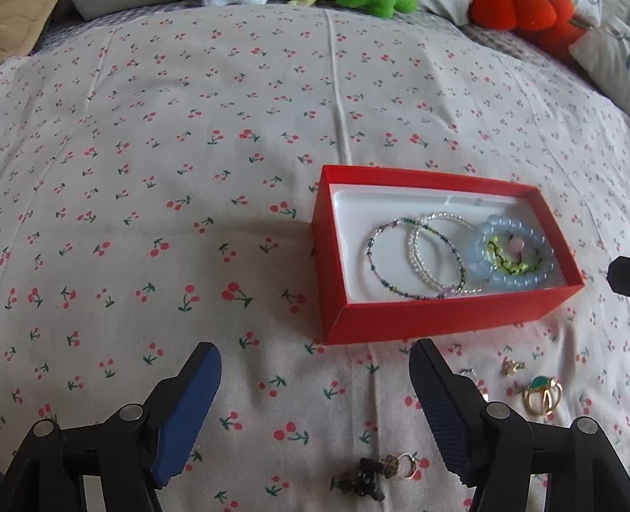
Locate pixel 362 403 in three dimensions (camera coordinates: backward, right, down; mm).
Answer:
(-175, 27, 85)

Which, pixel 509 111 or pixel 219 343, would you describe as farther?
pixel 509 111

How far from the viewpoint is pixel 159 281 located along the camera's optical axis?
7.65 inches

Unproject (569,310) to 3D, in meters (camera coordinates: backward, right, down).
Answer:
(-0.217, 0.219, 0.047)

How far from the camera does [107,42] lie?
31.4 centimetres

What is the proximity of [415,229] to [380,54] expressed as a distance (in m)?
0.284

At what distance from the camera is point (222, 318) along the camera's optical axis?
18.8 cm

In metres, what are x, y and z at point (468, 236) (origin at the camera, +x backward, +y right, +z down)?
(-0.208, 0.105, -0.013)

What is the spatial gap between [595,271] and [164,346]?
383mm

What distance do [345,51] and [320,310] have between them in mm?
325

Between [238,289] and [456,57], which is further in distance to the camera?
[456,57]

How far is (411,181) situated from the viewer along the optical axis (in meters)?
0.209

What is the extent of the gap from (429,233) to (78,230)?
26.1 cm

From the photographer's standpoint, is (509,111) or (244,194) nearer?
(244,194)

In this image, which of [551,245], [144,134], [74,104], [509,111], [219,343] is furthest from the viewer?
[509,111]

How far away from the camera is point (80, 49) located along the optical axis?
31.0 centimetres

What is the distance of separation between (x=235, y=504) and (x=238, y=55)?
0.420m

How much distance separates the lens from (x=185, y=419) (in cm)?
7.7

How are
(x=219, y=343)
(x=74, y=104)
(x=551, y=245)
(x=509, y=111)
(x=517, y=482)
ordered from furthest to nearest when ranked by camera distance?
(x=509, y=111)
(x=74, y=104)
(x=551, y=245)
(x=219, y=343)
(x=517, y=482)

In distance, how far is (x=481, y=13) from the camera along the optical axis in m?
0.571

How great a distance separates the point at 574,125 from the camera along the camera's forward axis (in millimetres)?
376

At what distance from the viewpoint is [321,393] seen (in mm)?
175

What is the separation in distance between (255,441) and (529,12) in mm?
939
